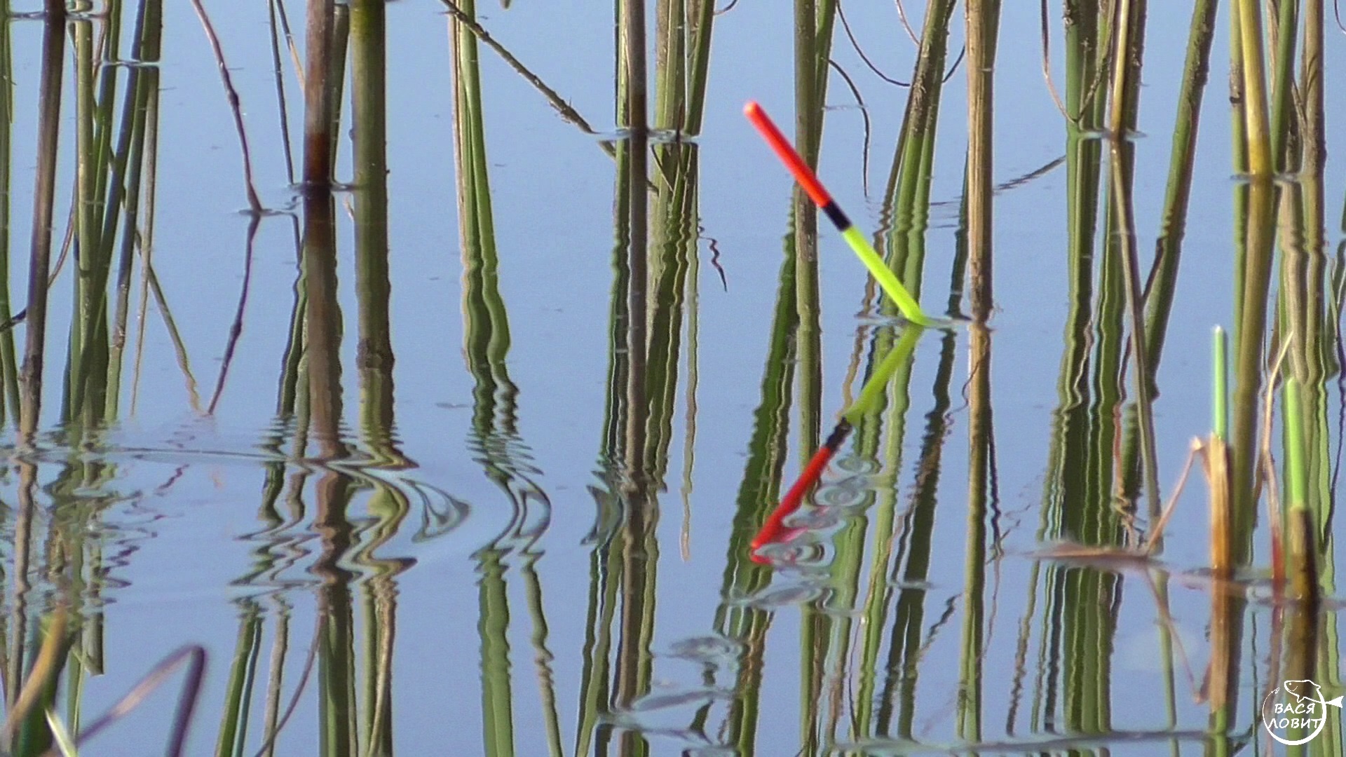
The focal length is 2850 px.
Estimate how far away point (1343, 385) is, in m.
0.896
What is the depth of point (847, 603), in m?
0.742
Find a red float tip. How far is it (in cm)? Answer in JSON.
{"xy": [786, 154], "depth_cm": 81.4}
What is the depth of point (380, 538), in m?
0.778
